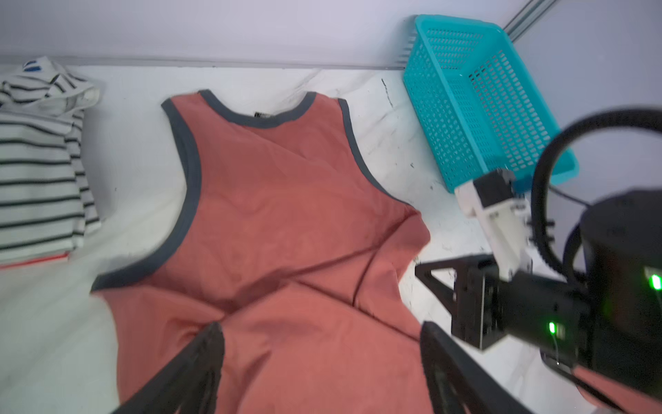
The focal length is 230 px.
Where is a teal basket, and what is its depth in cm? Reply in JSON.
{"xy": [488, 122], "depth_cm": 57.2}
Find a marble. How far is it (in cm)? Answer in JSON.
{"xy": [58, 342], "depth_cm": 24.0}
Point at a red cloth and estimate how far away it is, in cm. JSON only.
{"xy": [295, 253], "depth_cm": 33.8}
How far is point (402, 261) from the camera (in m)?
0.39
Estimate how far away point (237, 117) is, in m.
0.38
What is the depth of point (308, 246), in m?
0.35
